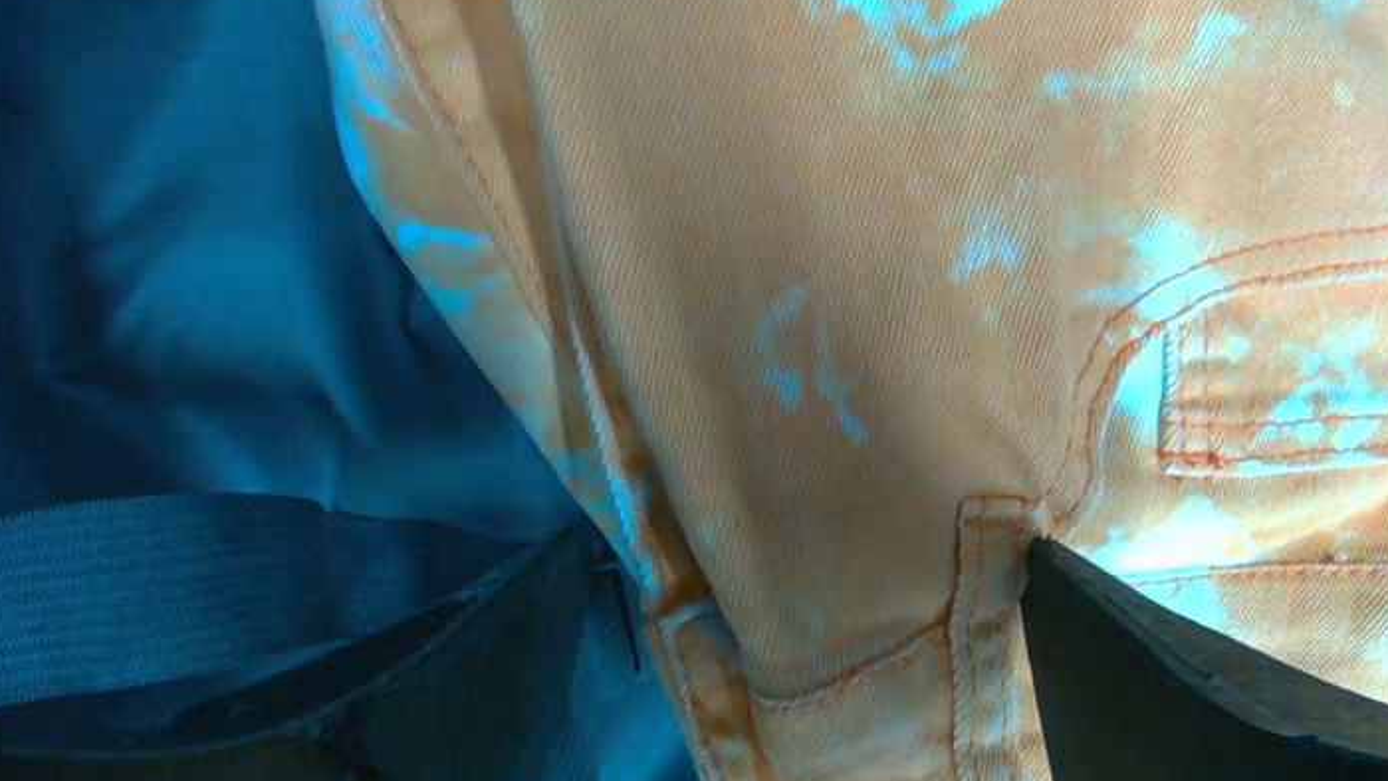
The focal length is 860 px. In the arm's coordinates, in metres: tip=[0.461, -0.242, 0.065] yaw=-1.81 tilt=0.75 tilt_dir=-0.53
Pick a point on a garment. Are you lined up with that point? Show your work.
Garment: pixel (932, 264)
Going straight down, the gripper lands at: (802, 556)
Error right in the image ≈ 0.014 m
Error up in the image ≈ 0.050 m
Image right, in the arm's axes = (cos(yaw), sin(yaw)) = (cos(-1.81), sin(-1.81)) = (-0.237, -0.972)
Image up, in the arm's axes = (-sin(yaw), cos(yaw)) = (0.972, -0.237)
Move = error right · image right + error up · image up = 0.014 · (-0.237, -0.972) + 0.050 · (0.972, -0.237) = (0.045, -0.025) m
Goal = tip + move = (0.461, -0.242) + (0.045, -0.025) = (0.506, -0.267) m
Length of the move = √(0.045² + (-0.025)²) = 0.051 m
Lined up (within 0.02 m)? 0.051 ≥ 0.02, so no
